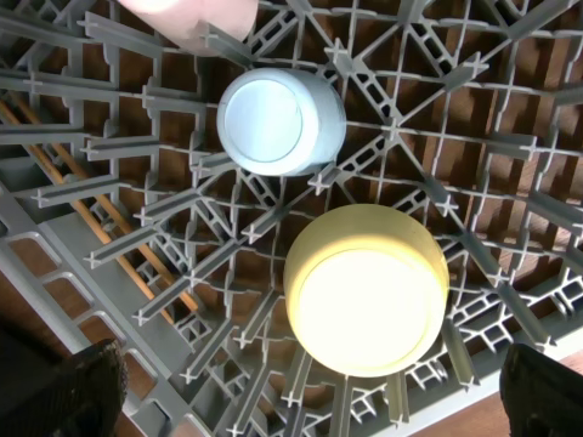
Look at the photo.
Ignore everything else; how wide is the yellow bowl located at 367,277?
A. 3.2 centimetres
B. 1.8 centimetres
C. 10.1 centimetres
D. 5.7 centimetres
C.
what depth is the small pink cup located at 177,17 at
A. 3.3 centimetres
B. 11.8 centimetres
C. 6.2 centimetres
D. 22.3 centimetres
D.
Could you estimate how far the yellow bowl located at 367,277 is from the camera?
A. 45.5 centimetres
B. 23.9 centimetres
B.
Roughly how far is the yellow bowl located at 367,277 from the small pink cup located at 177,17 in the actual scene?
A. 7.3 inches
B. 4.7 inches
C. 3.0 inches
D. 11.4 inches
A.
